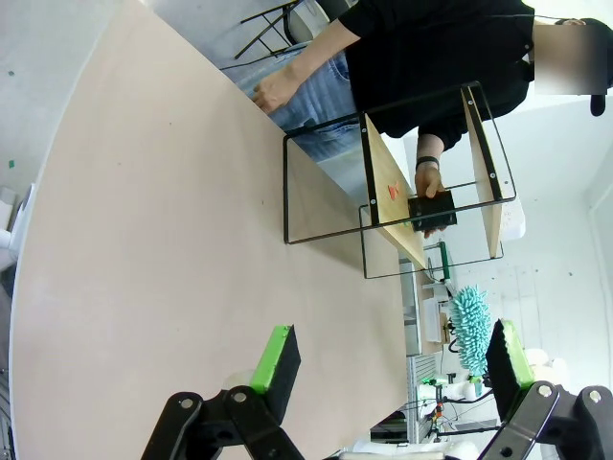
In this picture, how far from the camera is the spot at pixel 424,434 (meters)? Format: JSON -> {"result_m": 1.926}
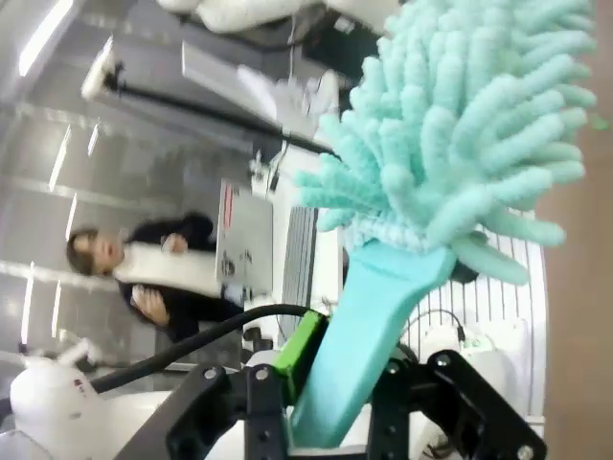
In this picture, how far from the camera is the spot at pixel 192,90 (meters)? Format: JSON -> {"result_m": 2.802}
